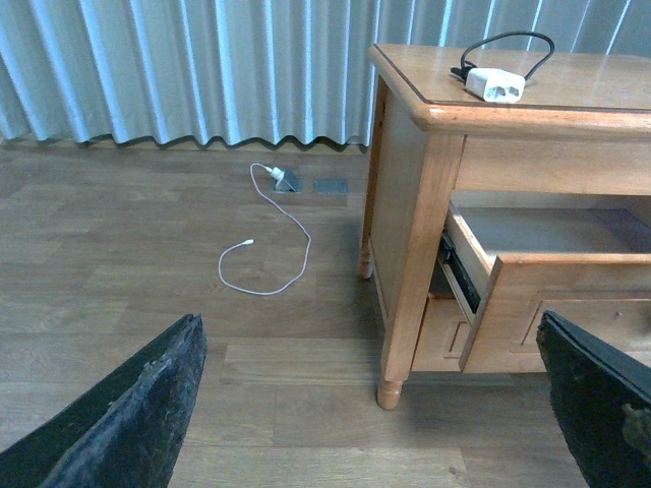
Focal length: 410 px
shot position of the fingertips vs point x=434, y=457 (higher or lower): higher
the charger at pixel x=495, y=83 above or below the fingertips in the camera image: above
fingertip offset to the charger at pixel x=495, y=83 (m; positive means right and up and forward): +0.15, +0.02, +0.32
